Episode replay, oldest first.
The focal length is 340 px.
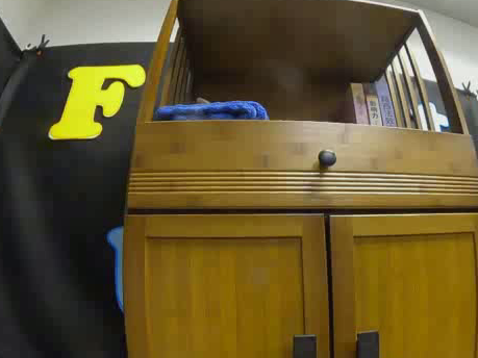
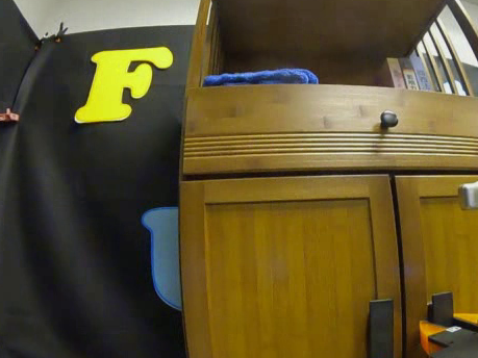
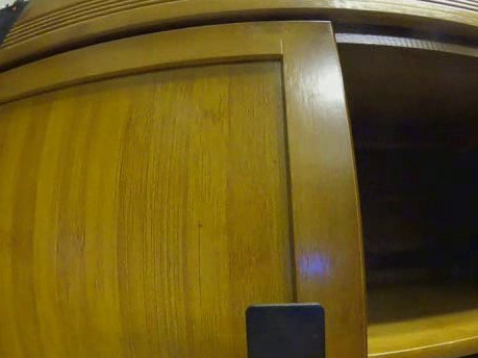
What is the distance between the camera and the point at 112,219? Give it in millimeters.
167 mm.
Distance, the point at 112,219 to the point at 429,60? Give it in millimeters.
242 mm.
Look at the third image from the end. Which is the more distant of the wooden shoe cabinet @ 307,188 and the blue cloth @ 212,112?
The blue cloth.
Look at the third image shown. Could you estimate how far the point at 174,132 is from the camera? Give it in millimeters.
176 mm.
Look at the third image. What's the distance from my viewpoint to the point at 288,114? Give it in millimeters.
170 mm.
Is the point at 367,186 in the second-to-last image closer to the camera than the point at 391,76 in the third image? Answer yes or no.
No.
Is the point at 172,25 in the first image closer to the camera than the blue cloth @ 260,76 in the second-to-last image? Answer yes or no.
No.
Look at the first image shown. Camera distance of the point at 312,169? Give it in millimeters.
465 mm.
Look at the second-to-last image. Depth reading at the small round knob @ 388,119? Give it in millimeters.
419 mm.
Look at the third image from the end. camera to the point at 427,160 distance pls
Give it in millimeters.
467 mm.
